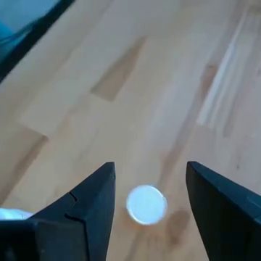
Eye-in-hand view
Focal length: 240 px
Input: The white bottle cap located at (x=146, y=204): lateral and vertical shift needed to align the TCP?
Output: left: 0 mm and down: 50 mm
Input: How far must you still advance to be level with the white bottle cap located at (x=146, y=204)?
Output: 39 mm
